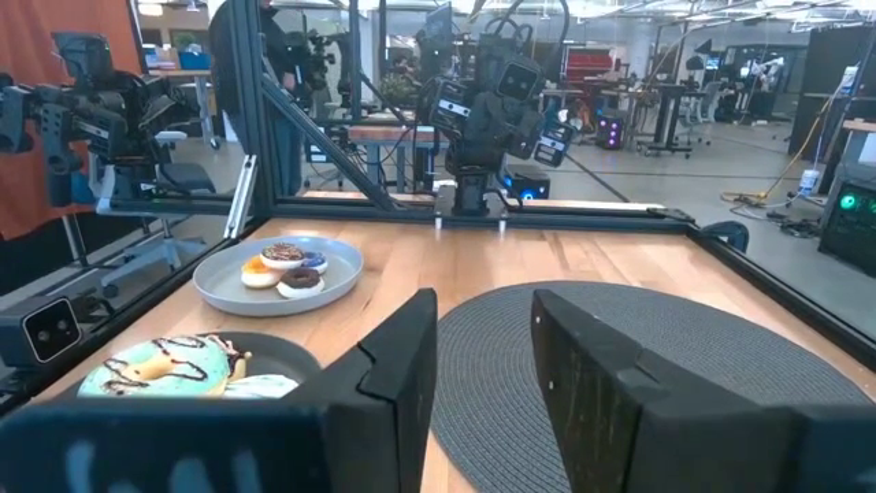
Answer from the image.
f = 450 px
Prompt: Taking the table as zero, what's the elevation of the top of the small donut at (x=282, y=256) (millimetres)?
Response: 42 mm.

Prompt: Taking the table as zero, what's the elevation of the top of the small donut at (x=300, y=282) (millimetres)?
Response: 25 mm.

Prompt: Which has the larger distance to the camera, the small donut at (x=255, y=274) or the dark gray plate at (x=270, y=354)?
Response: The small donut.

